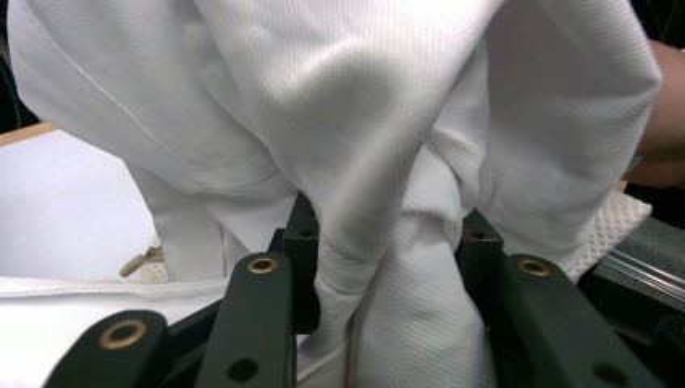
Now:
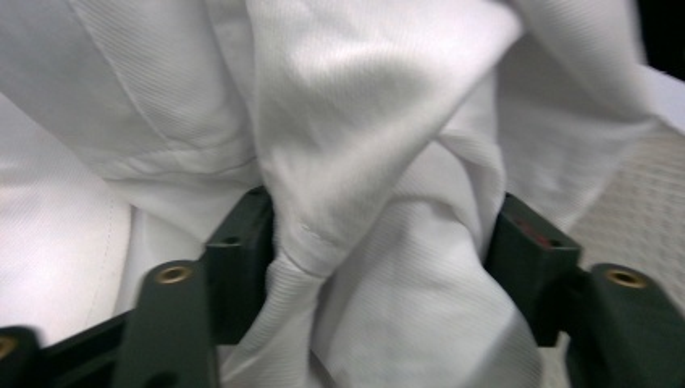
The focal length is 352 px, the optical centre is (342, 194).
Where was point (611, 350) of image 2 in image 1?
on the gripper
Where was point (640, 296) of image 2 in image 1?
on the gripper
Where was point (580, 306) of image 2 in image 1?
on the gripper
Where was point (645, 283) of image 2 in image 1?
on the gripper
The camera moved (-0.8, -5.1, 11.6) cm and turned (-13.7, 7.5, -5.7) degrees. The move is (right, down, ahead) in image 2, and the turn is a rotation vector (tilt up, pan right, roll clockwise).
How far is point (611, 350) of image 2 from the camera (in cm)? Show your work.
In image 1: it moves with the camera, so can't triangulate
Depth by eye ≈ 5.4 cm
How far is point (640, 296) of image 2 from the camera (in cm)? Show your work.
In image 1: it moves with the camera, so can't triangulate
Depth by eye ≈ 6.0 cm
